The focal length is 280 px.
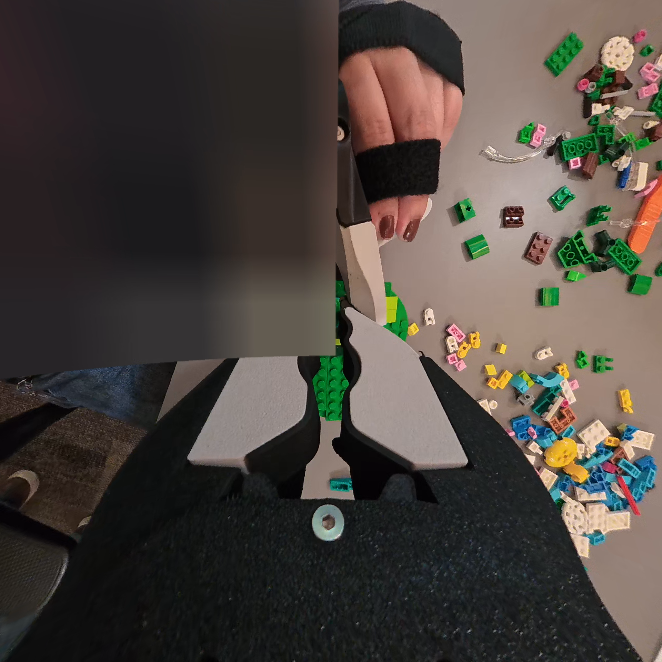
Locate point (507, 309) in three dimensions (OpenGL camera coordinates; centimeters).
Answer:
(15.8, 2.0, -24.8)

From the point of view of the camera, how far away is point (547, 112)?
238mm

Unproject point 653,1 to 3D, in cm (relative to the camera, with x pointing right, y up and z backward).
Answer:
(27.9, 28.5, -24.0)

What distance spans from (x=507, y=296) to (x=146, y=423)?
44.7 centimetres

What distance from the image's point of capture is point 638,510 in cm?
26.2

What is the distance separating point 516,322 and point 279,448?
259mm

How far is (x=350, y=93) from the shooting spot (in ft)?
0.410

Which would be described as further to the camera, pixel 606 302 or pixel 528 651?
pixel 606 302

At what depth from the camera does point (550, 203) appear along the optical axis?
0.245 meters

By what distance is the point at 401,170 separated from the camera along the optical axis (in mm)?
124

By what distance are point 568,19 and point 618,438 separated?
0.375m

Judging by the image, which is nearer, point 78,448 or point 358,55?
point 358,55

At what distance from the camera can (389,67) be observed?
4.81 inches

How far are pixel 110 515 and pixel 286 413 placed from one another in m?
0.039

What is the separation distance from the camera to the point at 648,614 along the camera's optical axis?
0.928 ft

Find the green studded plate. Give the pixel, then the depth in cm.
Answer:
(331,390), 17.6 cm

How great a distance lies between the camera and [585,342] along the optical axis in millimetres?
257

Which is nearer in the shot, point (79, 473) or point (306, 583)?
point (306, 583)
